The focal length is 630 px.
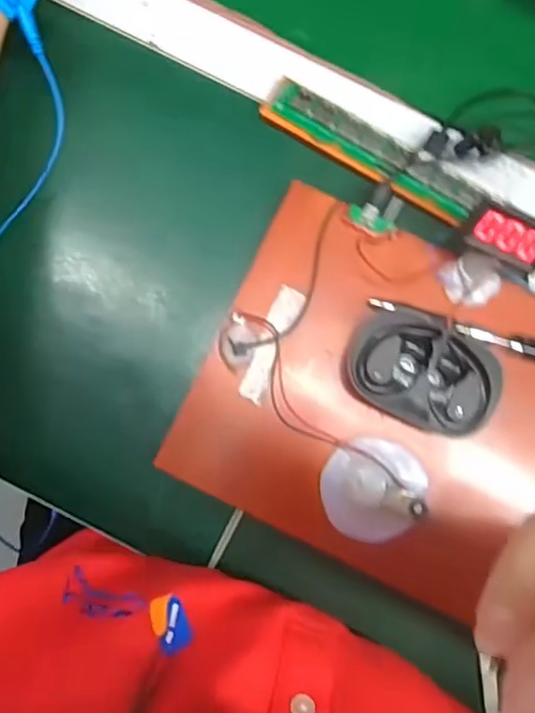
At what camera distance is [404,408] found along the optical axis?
1.205 ft

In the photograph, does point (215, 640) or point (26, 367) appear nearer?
point (215, 640)

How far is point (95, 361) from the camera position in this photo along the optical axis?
16.44 inches

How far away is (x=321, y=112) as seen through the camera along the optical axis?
0.403 metres

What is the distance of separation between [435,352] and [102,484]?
8.86 inches

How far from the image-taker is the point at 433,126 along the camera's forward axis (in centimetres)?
40.3

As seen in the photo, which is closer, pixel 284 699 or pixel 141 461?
pixel 284 699

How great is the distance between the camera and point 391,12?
0.914 meters

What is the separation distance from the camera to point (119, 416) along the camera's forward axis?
1.345 ft

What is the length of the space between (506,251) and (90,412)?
274 mm

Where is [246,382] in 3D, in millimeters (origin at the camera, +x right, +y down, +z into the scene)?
(-13, 16, 389)

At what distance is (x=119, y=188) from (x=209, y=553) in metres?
0.317

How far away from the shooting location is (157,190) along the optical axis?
1.799ft

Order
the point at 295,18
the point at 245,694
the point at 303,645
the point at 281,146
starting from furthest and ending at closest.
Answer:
the point at 295,18
the point at 281,146
the point at 303,645
the point at 245,694

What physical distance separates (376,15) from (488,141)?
660mm

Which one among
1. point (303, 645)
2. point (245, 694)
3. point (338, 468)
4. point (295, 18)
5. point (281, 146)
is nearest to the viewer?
point (245, 694)

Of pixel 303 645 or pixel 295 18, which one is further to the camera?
pixel 295 18

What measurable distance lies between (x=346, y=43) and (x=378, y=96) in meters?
0.625

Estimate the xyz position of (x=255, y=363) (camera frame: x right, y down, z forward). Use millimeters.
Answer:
(-8, 4, 391)

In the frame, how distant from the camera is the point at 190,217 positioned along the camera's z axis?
0.565 metres

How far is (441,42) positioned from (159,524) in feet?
2.671

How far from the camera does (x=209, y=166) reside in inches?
21.57

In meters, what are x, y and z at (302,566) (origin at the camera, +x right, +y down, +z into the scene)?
(0.020, 0.126, 0.380)
